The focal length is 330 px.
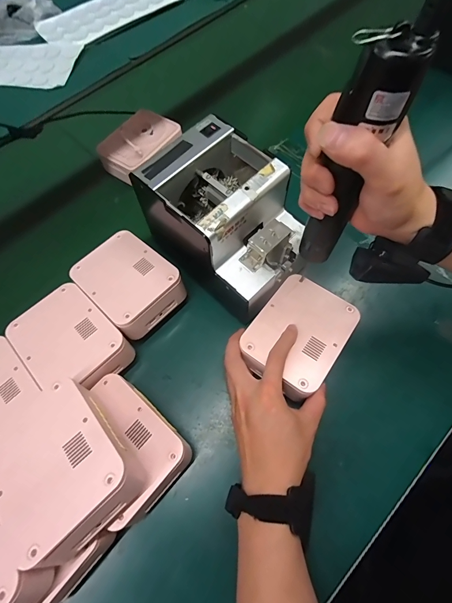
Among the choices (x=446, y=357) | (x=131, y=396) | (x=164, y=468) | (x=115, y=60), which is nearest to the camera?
(x=164, y=468)

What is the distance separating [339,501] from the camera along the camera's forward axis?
1.141ft

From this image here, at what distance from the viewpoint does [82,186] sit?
597 mm

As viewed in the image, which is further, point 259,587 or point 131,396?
point 131,396

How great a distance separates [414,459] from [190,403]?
0.870ft

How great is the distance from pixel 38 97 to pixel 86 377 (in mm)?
630

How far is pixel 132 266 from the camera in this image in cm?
41.3

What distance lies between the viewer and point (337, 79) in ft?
2.275

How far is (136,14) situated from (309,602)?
107.7cm

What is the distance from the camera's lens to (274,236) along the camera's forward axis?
362 mm

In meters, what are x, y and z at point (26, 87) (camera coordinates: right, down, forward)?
(-0.412, -0.441, 0.675)

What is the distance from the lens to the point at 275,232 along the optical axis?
1.190ft

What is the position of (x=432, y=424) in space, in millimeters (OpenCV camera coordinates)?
(246, 146, 390)

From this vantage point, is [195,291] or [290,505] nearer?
[290,505]

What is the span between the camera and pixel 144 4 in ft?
2.523

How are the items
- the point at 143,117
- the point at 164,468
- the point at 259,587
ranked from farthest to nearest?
the point at 143,117 > the point at 164,468 > the point at 259,587

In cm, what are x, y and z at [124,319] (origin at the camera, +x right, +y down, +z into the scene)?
(-11.6, 2.0, 37.4)

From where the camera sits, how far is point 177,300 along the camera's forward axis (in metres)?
0.421

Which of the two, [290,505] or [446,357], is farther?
[446,357]

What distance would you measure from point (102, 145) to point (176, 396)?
0.425 metres

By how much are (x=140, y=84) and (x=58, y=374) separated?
66.3 cm

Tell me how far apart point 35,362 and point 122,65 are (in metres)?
0.664

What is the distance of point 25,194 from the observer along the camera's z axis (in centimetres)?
80.6
